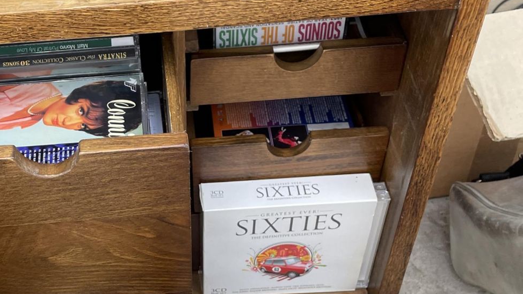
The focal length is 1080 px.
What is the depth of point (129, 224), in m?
0.78
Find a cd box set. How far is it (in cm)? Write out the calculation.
Pixel: (285, 234)
Edges: (202, 248), (373, 219)
Span in the image = sqrt((373 - 202)^2 + (248 - 219)^2) = 173 px
Actual span ≈ 15.3 cm
Depth = focal length * actual span / span in the image = 1080 * 15.3 / 173 = 95.5 cm
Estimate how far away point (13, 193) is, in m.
0.75
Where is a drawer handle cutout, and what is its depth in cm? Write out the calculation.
Pixel: (45, 166)
Edges: (15, 164), (74, 165)
Span in the image = sqrt((74 - 15)^2 + (165 - 164)^2) = 59 px
Actual span ≈ 4.1 cm
Depth = focal length * actual span / span in the image = 1080 * 4.1 / 59 = 75.1 cm
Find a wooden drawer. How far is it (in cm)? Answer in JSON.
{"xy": [58, 213], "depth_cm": 76.7}
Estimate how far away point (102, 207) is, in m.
0.76
